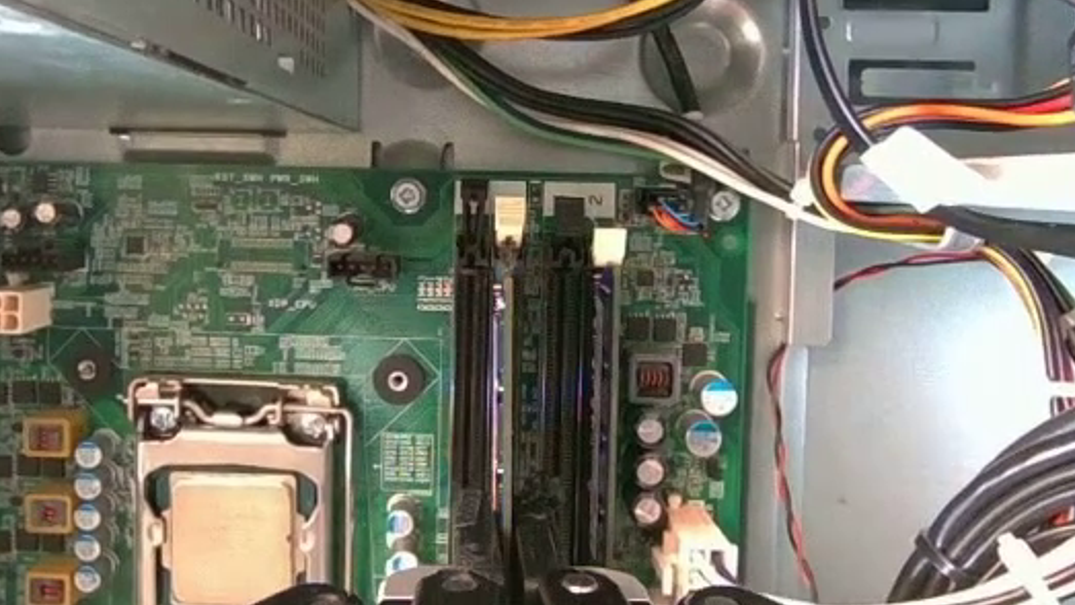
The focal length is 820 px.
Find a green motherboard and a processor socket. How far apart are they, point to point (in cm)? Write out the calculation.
Green motherboard: at (124, 402), depth: about 19.4 cm
Processor socket: at (239, 464), depth: about 18.9 cm
Difference across the image: about 3.2 cm
Depth difference = 19.4 - 18.9 = 0.5 cm
Total distance = sqrt(difference across the image^2 + depth difference^2) = sqrt(3.2^2 + 0.5^2) = 3.2 cm
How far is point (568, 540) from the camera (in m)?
0.172
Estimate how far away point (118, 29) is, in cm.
7.2
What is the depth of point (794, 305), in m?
0.191
